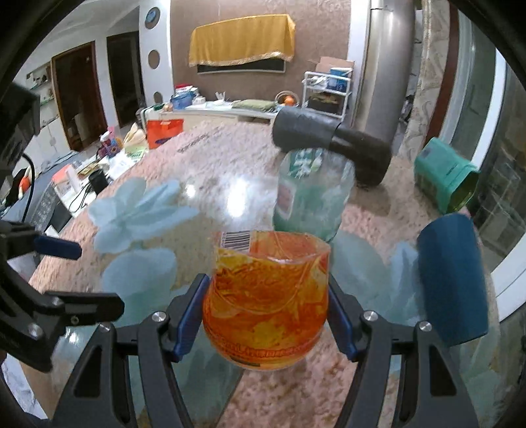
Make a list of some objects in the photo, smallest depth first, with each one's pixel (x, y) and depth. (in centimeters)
- black cup: [97, 179], 45.6 cm
- red bag: [158, 132], 71.0 cm
- cardboard box: [324, 65], 111.8 cm
- white storage rack: [308, 75], 115.2 cm

